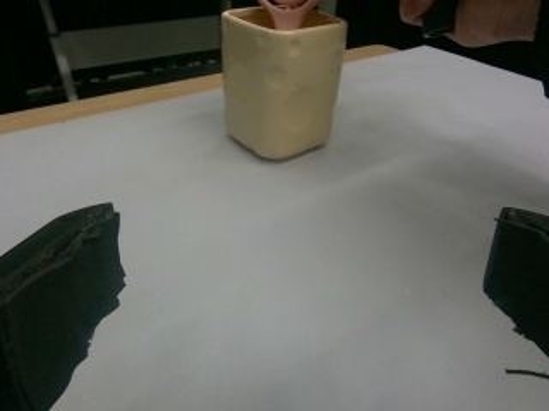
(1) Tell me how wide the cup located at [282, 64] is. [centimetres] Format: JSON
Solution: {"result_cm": 9.7}
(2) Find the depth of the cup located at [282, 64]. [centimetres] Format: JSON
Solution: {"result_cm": 27.6}
